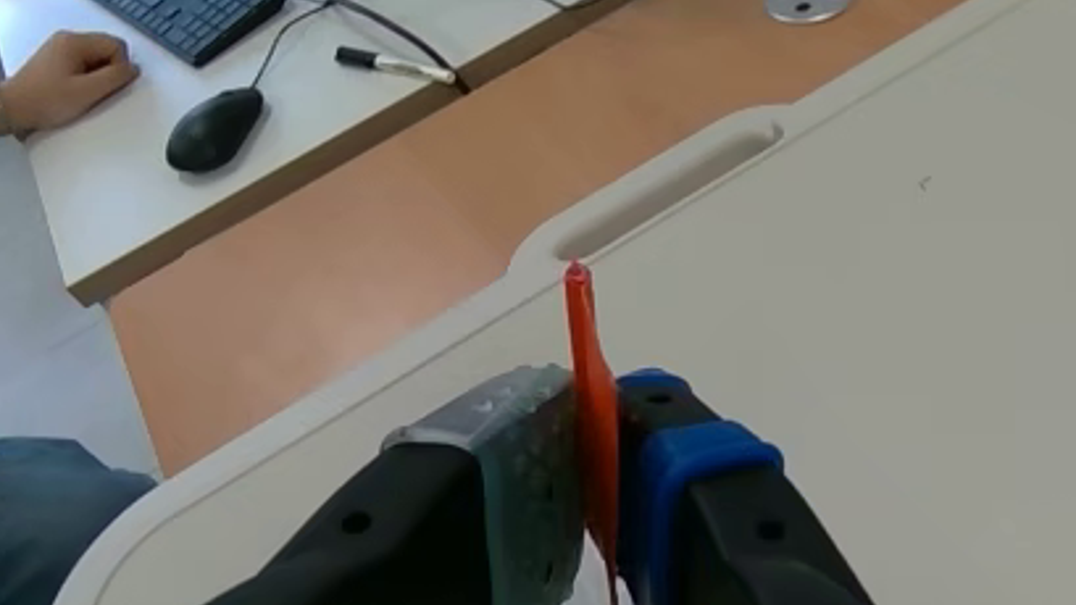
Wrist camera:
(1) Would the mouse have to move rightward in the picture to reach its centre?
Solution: yes
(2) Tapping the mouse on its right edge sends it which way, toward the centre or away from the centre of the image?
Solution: away from the centre
